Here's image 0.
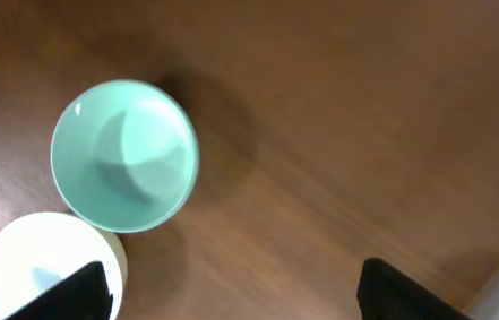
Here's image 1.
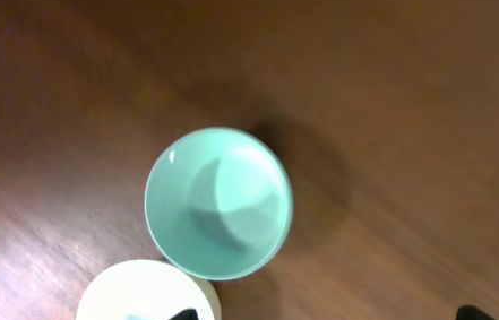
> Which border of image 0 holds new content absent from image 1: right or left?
right
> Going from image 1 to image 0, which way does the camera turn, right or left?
right
